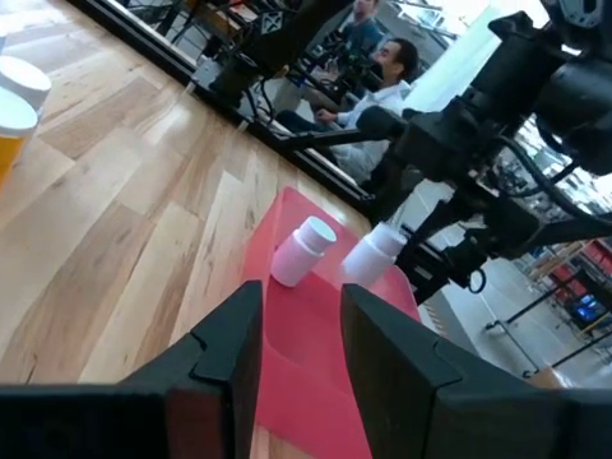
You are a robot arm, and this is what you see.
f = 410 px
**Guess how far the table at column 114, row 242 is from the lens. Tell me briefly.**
Around 31.8 cm.

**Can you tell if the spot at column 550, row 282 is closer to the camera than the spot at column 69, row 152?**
No.

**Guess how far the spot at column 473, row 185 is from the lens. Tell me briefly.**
37.5 cm from the camera.

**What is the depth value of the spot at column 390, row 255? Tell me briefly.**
Estimated at 42.8 cm.

